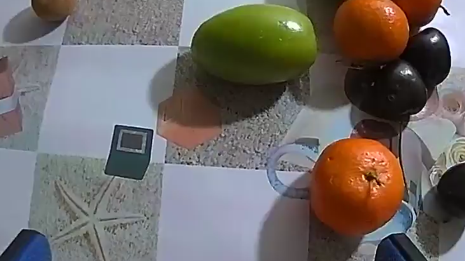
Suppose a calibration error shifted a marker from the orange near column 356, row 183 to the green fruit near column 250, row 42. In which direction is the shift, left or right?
left
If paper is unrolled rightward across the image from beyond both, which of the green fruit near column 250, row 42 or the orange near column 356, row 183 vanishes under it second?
the orange
